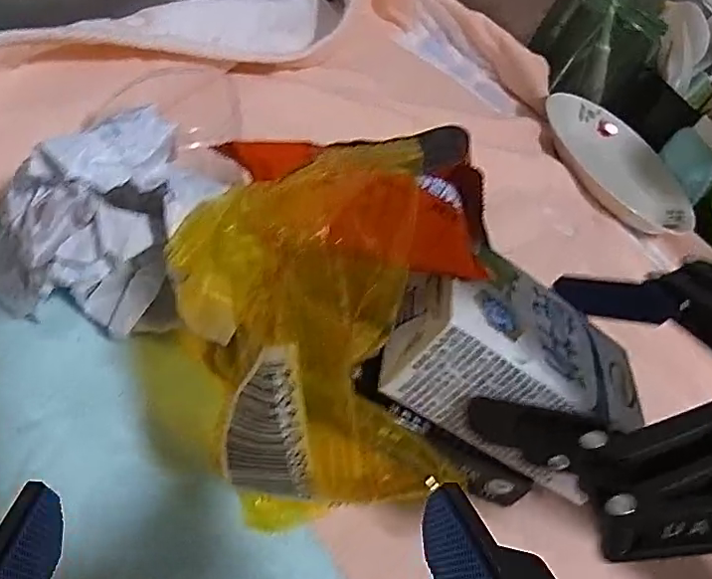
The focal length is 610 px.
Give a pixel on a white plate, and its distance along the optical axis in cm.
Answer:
[617, 157], 58.2 cm

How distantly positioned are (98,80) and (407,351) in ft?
0.64

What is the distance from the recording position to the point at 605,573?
24.1cm

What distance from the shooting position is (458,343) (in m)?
0.19

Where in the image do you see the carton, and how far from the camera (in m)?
[506, 346], 0.197 m

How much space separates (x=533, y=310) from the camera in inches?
8.84

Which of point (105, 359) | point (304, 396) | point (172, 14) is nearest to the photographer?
point (304, 396)

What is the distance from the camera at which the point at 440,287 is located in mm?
202

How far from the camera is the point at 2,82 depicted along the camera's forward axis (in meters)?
0.23

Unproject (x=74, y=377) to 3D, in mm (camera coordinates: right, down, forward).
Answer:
(-92, 29, 185)

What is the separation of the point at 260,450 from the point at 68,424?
2.93 inches

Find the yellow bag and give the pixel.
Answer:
(288, 308)

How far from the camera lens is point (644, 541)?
0.14m

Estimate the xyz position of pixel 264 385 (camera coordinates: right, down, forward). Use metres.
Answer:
(-0.021, 0.022, 0.137)

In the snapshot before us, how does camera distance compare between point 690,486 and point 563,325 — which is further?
point 563,325

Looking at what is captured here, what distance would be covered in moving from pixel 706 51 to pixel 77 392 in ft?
2.71

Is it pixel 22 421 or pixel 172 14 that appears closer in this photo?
pixel 22 421

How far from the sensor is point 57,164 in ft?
0.46

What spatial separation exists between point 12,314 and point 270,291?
4.18 inches

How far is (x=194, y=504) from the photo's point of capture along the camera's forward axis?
177 mm
